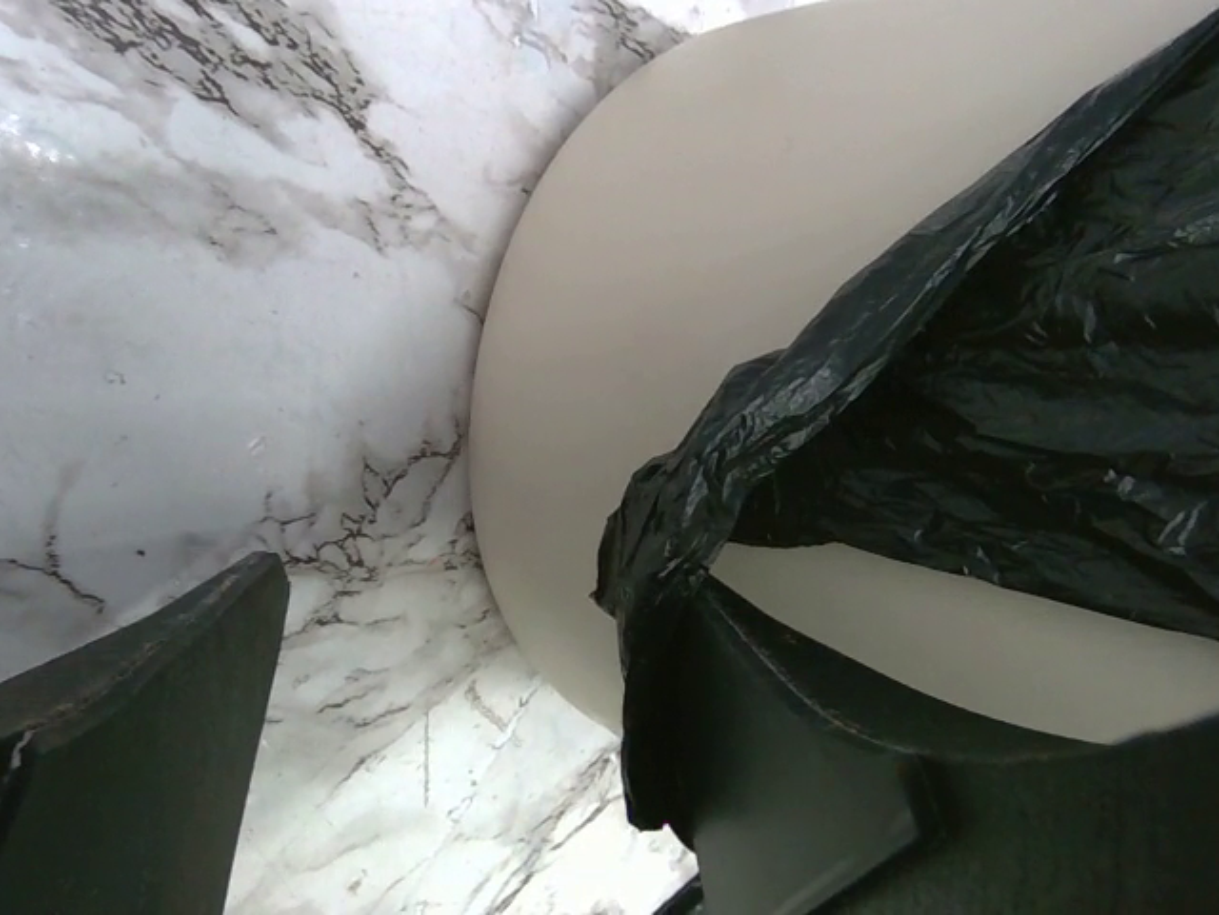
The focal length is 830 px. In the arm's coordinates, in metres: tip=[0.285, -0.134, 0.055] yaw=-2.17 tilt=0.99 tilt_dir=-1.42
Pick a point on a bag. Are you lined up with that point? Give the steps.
Bag: at (1023, 420)
Going straight down, the gripper lands at: (321, 519)
Offset right in the image ≈ 0.040 m
Offset up in the image ≈ 0.032 m
Image right, in the arm's axes = (cos(yaw), sin(yaw)) = (cos(-2.17), sin(-2.17)) = (-0.564, -0.826)
Image up, in the arm's axes = (-sin(yaw), cos(yaw)) = (0.826, -0.564)
Move = offset right × image right + offset up × image up = 0.040 × (-0.564, -0.826) + 0.032 × (0.826, -0.564) = (0.004, -0.051) m
Goal = tip + move = (0.285, -0.134) + (0.004, -0.051) = (0.289, -0.185) m
Length of the move = √(0.004² + (-0.051)²) = 0.051 m
Lined up (within 0.02 m)? 0.051 ≥ 0.02, so no
